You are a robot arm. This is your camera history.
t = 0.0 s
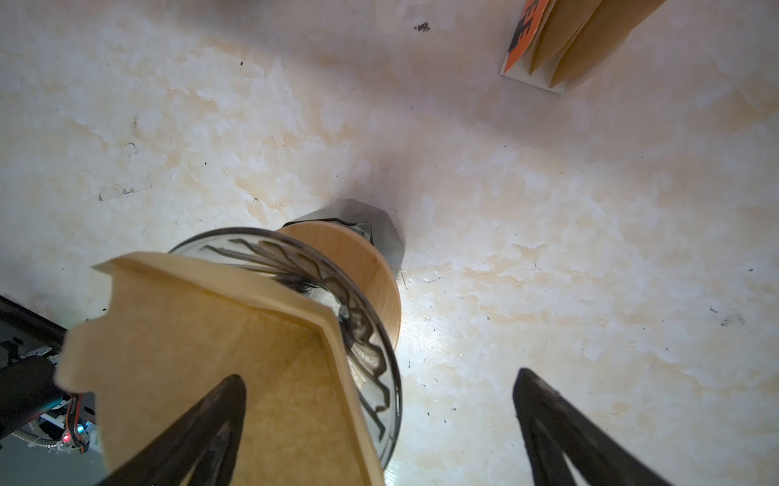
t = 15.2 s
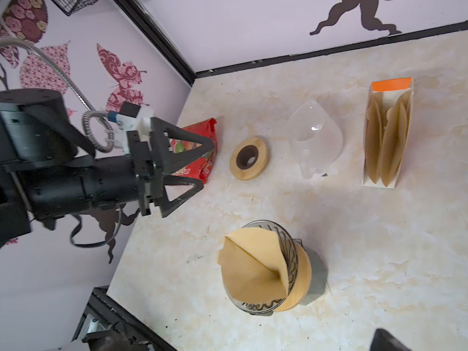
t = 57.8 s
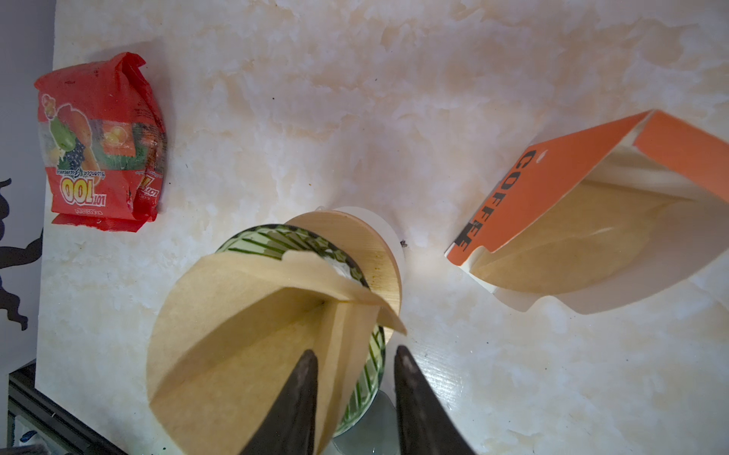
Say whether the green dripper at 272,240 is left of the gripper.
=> yes
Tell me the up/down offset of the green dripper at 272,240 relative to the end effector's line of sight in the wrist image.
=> Shift 0.028 m up to line up.
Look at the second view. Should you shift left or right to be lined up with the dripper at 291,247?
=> Hmm, right.
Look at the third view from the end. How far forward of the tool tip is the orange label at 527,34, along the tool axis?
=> Approx. 0.161 m.
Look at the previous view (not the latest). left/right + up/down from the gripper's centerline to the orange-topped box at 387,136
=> Translate 0.213 m right and 0.008 m up.
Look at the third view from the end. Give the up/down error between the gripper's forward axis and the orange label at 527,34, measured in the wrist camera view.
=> 0.116 m up.
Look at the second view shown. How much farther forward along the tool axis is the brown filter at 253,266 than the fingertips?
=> 0.209 m ahead.
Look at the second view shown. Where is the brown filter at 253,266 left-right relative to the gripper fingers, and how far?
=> 0.010 m right to line up with the brown filter at 253,266.
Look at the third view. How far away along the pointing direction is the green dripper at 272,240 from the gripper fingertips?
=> About 0.035 m.
